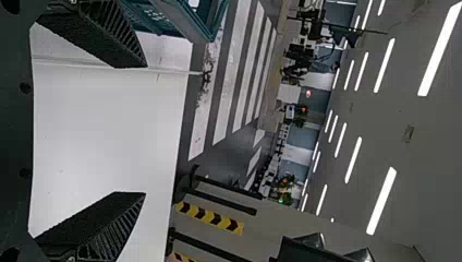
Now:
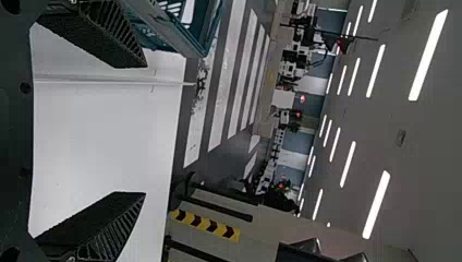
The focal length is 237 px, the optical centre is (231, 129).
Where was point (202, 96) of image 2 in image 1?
[207, 89]
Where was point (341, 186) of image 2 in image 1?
[346, 181]
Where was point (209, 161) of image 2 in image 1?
[214, 154]
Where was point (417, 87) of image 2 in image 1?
[427, 83]
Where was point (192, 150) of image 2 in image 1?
[197, 142]
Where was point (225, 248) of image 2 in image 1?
[228, 240]
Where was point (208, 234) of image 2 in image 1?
[212, 226]
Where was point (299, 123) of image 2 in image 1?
[304, 119]
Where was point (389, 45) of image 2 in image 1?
[399, 39]
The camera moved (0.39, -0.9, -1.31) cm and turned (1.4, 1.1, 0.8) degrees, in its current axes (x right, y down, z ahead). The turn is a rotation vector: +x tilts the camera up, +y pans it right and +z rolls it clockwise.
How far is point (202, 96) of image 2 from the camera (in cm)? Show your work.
Same point in image 1: (207, 89)
Lens distortion: small
Without the rotation = (207, 89) rotated by (-1.4, -1.1, -0.8) degrees = (202, 95)
Shift in y = 95 - 96 = -1 px, too small to triangulate
Depth by eye ≈ 275.0 cm
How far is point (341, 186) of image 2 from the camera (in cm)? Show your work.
Same point in image 1: (346, 181)
Lens distortion: small
Without the rotation = (346, 181) rotated by (-1.4, -1.1, -0.8) degrees = (342, 185)
Shift in x = 342 - 341 = 1 px, too small to triangulate
Depth by eye ≈ 622.8 cm
